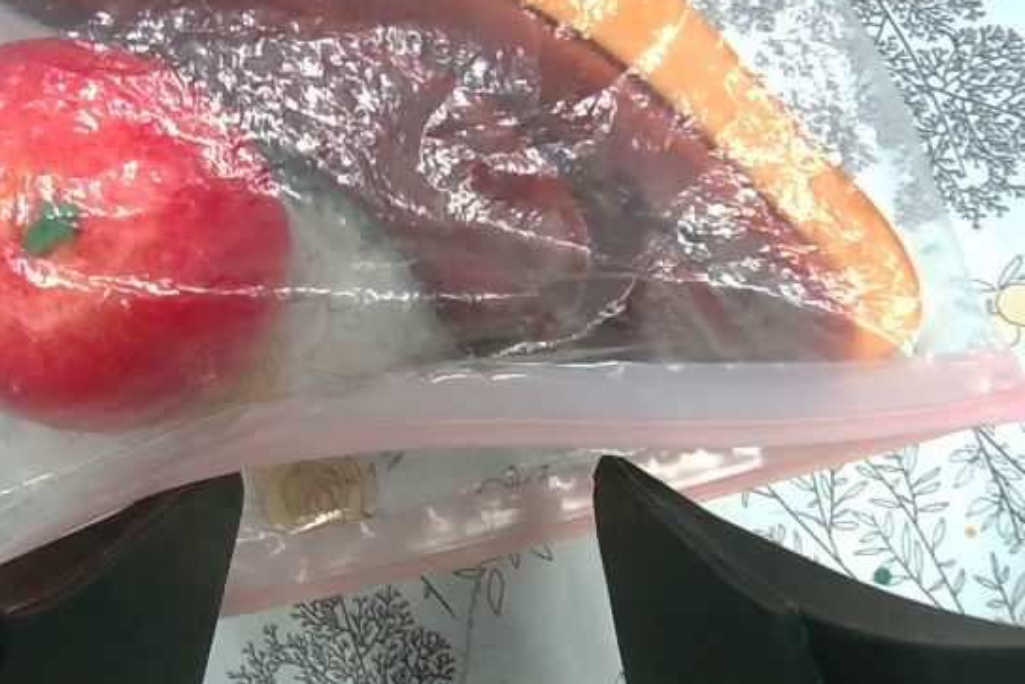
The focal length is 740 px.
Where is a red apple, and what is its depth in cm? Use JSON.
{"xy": [74, 235], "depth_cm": 12.8}
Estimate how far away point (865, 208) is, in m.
0.149
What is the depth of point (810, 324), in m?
0.157
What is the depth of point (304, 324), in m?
0.167
